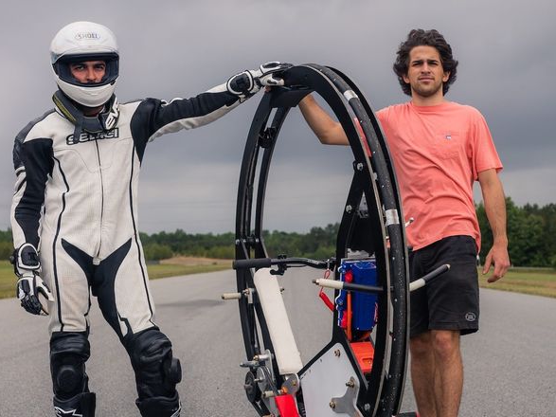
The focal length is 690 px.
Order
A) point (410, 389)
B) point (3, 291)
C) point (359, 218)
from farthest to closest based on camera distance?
1. point (3, 291)
2. point (410, 389)
3. point (359, 218)

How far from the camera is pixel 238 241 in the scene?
4906mm

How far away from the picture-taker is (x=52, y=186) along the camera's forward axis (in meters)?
4.28

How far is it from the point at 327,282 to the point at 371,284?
0.44 m

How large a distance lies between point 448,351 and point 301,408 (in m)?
0.92

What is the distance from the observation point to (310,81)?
3614mm

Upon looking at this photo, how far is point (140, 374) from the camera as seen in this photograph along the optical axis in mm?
4038

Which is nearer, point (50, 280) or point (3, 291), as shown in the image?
point (50, 280)

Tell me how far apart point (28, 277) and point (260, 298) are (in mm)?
1475

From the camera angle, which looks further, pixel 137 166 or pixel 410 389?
pixel 410 389

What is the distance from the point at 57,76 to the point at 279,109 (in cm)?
142

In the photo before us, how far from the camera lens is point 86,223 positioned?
415 cm

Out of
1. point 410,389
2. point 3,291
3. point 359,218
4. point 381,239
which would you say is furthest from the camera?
point 3,291

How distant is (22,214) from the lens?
4.21 m

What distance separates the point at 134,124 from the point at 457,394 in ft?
8.29

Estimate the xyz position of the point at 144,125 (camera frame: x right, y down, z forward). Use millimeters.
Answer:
(-855, -531, 4397)

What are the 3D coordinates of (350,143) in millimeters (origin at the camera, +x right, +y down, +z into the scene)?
(331, -294, 3131)

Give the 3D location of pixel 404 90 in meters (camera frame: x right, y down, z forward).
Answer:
(0.85, -0.79, 4.64)

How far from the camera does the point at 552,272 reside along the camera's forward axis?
76.2 meters

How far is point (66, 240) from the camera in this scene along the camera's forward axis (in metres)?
4.12

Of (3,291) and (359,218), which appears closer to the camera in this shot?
(359,218)

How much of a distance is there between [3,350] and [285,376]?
18.4 ft

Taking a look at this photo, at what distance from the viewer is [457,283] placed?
3995mm
